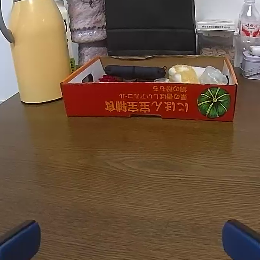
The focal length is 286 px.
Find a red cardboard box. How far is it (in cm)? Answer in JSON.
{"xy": [149, 105], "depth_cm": 49.5}
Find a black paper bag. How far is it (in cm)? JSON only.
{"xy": [151, 8], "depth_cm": 69.0}
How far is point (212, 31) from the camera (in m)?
0.640
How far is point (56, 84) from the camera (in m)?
0.620
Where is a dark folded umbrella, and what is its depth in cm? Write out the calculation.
Position in the image: (135, 70)
Opposite edges: (104, 71), (165, 74)
Span in the image = sqrt((165 - 104)**2 + (74 - 71)**2) = 61 px
Physical span ~ 14.2 cm
Depth = focal length * physical span / span in the image = 286 * 14.2 / 61 = 66.6 cm
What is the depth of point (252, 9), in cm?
68.5
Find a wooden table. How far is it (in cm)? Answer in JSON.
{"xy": [133, 172], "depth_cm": 37.6}
